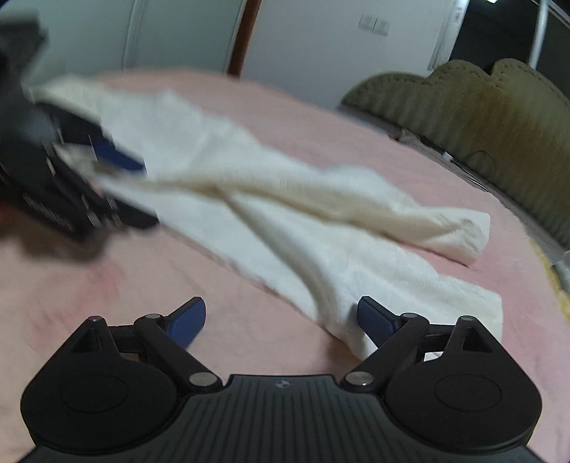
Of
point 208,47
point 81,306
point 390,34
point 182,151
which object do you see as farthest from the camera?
point 208,47

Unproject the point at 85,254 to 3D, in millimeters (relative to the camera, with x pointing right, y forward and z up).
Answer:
(-141, 152, -10)

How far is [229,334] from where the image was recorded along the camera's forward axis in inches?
5.97

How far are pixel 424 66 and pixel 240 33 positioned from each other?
1143 millimetres

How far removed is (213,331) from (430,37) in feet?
5.42

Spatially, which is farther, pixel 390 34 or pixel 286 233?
pixel 390 34

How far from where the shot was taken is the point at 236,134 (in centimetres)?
34.6

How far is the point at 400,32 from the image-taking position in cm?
101.8

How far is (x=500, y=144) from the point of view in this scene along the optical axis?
3.323ft

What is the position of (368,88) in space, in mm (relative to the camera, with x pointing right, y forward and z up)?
(473, 1234, 833)

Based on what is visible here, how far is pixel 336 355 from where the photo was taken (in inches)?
6.12

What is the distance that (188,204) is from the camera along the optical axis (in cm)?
21.8

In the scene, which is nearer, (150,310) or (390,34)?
(150,310)

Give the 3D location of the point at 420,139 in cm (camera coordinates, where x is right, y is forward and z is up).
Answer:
(74.4, 122.2, 54.5)

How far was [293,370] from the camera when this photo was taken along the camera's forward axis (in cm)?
14.3

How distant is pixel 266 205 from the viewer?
234 mm

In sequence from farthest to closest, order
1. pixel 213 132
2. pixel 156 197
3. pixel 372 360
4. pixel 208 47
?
pixel 208 47, pixel 213 132, pixel 156 197, pixel 372 360

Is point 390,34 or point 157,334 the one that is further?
point 390,34

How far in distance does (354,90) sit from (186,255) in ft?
4.79

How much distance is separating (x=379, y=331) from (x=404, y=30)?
1.61m

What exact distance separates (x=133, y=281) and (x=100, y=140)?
13.6 centimetres

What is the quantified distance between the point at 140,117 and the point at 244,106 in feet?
0.92

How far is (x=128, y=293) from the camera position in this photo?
0.14 metres
